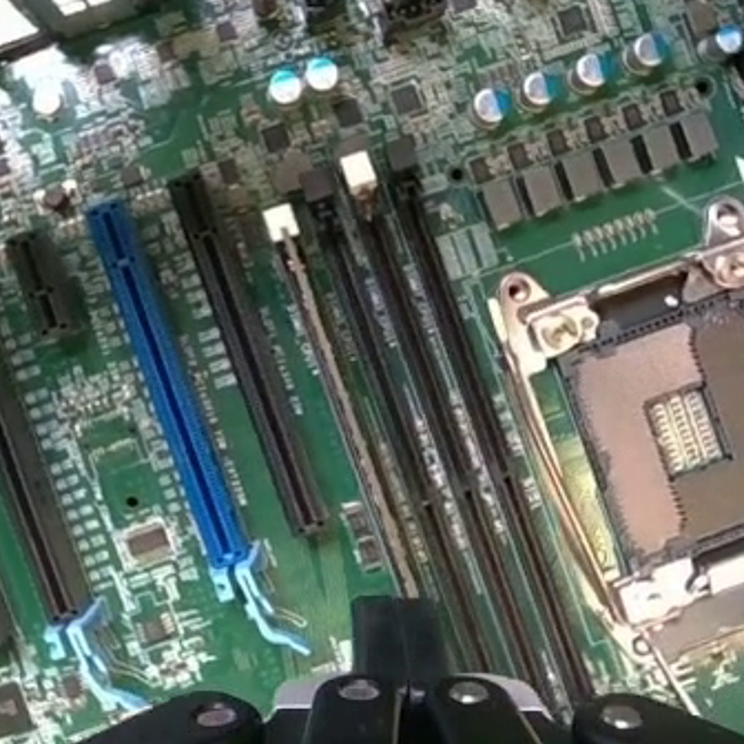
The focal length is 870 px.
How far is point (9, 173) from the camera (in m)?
0.214
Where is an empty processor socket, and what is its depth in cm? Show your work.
Pixel: (685, 435)
Edge pixels: (647, 323), (723, 543)
Size in pixels = sqrt((723 - 647)**2 + (543 - 323)**2) = 233 px
True size ~ 5.8 cm
Distance from the camera = focal length * true size / size in pixels = 870 * 5.8 / 233 = 21.7 cm
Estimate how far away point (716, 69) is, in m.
0.219
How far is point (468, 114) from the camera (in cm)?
21.7
